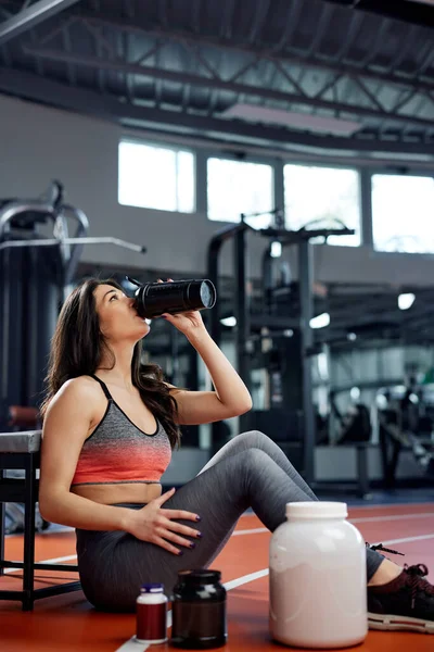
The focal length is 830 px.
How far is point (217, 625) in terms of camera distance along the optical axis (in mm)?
1891

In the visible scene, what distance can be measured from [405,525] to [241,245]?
317cm

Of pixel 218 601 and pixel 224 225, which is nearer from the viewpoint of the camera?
pixel 218 601

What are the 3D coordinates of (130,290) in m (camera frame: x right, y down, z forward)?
(-0.81, -0.33, 7.80)

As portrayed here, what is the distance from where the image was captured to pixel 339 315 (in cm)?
1104

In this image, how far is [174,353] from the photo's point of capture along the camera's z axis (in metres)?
9.24

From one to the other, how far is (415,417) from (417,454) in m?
0.54

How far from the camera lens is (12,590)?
258 centimetres

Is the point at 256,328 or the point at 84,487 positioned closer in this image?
the point at 84,487

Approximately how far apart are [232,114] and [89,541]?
659 centimetres

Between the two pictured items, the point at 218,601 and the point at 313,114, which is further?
the point at 313,114

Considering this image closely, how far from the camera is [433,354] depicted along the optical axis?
11.2 meters

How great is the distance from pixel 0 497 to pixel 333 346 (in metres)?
9.04

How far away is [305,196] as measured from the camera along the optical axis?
993 cm

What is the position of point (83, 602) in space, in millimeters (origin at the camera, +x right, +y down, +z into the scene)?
(-407, 838, 2529)

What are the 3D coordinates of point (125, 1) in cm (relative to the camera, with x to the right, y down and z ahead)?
(-78, -275, 709)

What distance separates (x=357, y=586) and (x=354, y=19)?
675cm

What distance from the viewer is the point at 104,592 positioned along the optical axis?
219 centimetres

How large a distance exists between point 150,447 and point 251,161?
310 inches

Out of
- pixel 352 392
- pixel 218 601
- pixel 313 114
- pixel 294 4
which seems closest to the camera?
pixel 218 601

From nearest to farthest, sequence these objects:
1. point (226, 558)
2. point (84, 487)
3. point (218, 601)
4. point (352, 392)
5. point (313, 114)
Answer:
1. point (218, 601)
2. point (84, 487)
3. point (226, 558)
4. point (313, 114)
5. point (352, 392)

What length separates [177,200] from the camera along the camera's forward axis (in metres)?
9.19

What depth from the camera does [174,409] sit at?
2531 mm
